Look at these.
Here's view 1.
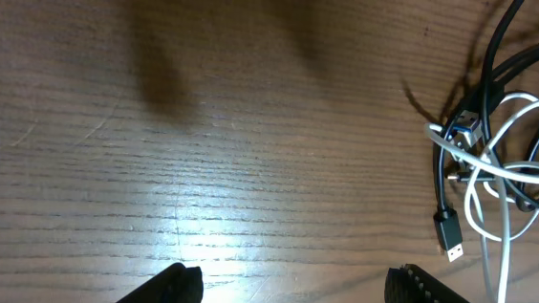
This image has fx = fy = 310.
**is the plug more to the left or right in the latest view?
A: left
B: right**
B

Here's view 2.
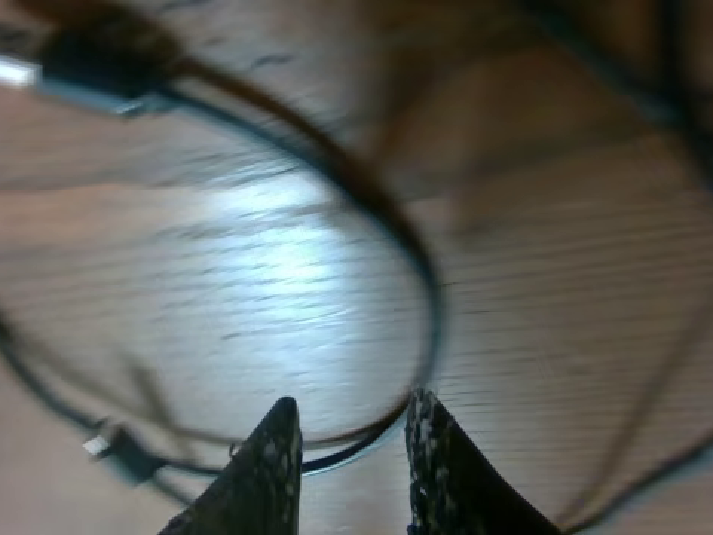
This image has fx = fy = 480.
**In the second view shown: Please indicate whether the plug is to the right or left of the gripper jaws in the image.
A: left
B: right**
A

